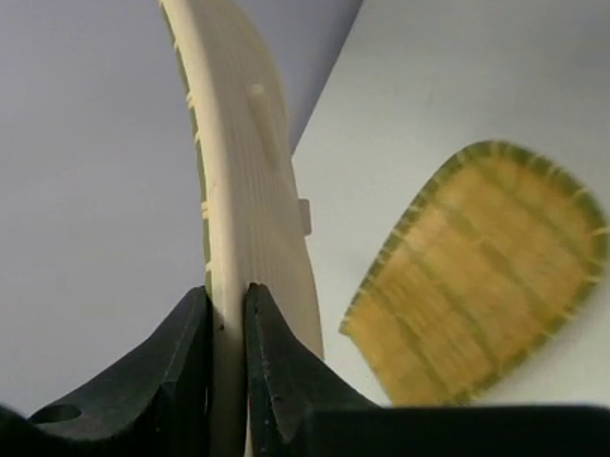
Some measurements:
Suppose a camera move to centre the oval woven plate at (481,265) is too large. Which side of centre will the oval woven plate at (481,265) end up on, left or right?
Left
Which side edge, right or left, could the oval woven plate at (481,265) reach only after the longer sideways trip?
Left
